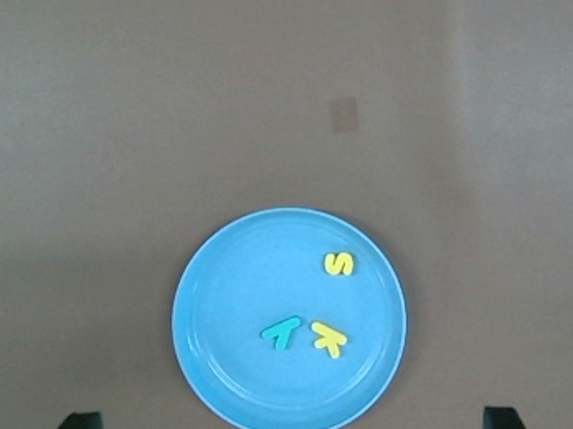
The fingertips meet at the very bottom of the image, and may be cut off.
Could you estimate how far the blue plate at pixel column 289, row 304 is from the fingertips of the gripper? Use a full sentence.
The straight-line distance between the gripper tips and the blue plate at pixel column 289, row 304 is 40.1 cm.
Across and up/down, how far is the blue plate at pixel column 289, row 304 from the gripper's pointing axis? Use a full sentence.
In the end effector's frame, pointing the fingers straight at the blue plate at pixel column 289, row 304 calls for a shift of 3.2 cm to the left and 8.1 cm down.
